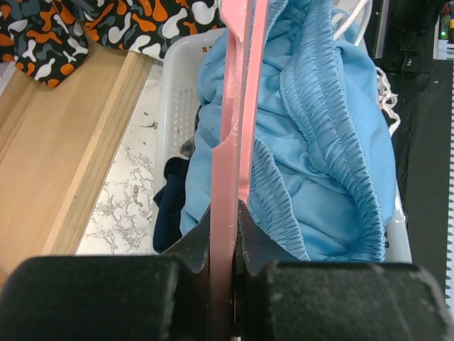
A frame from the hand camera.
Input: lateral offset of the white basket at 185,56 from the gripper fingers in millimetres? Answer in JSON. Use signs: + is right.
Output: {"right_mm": -63}
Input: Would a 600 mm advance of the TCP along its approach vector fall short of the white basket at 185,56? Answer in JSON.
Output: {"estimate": false}
